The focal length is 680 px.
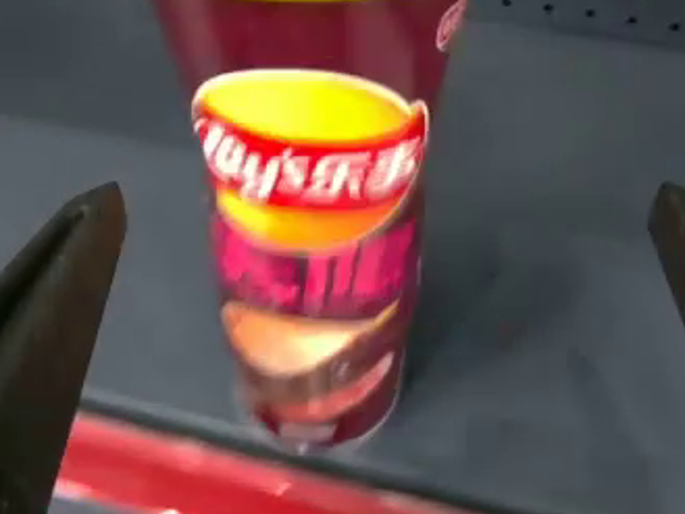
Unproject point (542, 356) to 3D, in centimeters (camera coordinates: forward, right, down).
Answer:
(28.6, 8.4, 4.2)

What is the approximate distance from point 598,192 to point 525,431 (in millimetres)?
139

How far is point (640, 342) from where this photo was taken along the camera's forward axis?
29.3 centimetres

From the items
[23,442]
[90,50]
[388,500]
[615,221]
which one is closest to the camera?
[23,442]

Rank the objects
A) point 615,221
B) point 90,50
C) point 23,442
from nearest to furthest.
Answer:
point 23,442
point 615,221
point 90,50

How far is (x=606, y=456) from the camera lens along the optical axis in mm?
262

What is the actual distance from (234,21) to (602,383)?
9.27 inches

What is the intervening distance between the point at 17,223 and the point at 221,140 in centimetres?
24.1

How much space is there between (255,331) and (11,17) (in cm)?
34.9

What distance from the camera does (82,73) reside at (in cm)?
39.4

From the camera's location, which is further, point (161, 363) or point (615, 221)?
point (615, 221)

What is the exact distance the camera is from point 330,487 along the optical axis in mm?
254

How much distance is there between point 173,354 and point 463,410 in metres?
0.12

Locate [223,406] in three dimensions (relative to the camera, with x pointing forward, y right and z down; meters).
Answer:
(0.270, -0.046, 0.059)

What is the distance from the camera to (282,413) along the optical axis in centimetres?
22.6

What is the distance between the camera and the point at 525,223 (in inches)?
12.97

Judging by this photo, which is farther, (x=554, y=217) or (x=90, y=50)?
(x=90, y=50)

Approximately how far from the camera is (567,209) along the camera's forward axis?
13.23 inches

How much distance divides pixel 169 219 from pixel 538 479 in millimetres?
199

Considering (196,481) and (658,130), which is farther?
(658,130)

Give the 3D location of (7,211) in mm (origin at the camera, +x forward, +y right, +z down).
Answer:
(330, -163, -22)

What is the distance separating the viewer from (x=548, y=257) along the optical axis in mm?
318

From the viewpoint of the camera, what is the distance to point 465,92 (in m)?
0.39
